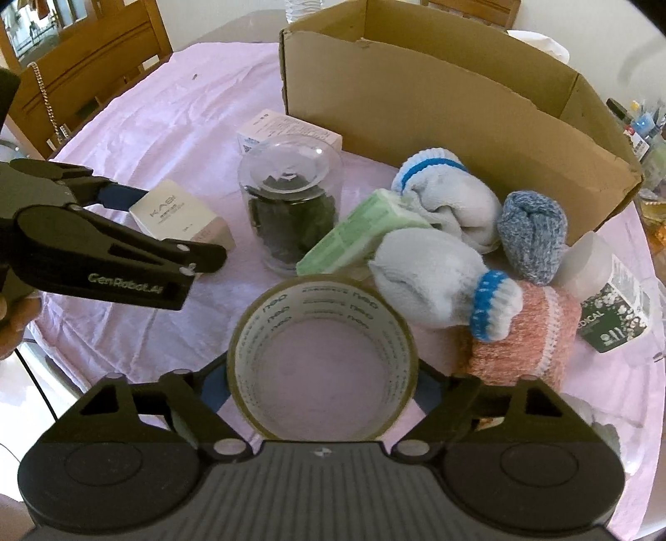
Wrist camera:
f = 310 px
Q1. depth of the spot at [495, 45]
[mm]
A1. It's 236 mm away.

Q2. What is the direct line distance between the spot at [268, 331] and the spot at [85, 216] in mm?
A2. ~104 mm

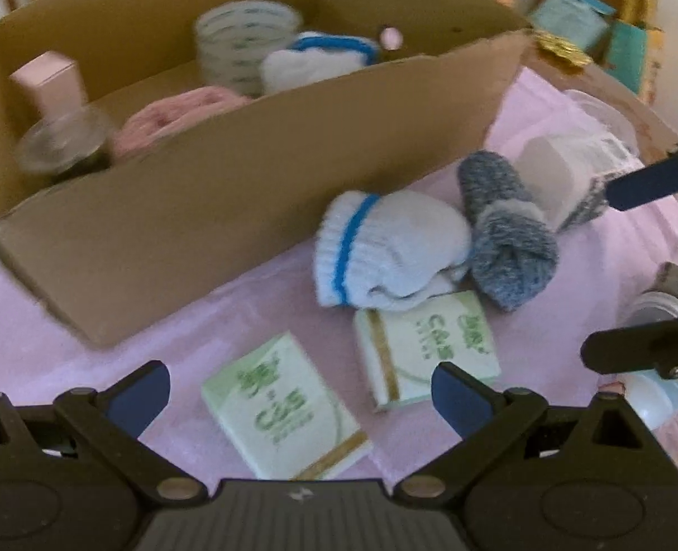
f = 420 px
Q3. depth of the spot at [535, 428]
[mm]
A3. It's 80 mm away.

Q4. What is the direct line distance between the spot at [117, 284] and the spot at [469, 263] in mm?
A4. ~158 mm

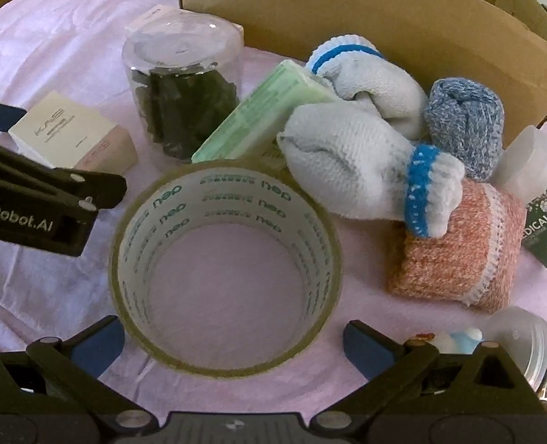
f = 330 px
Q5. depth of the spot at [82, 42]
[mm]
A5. It's 222 mm away.

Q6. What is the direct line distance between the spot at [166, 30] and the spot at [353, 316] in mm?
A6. ~154 mm

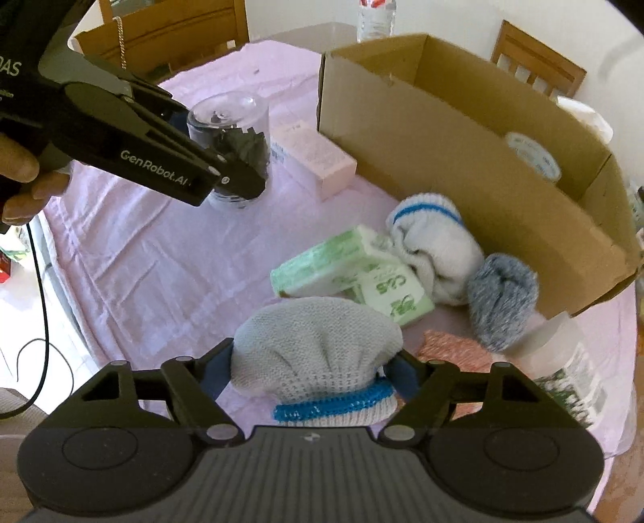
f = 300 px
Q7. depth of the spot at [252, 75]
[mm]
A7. It's 353 mm away.

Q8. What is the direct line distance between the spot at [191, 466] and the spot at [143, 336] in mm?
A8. ~165 mm

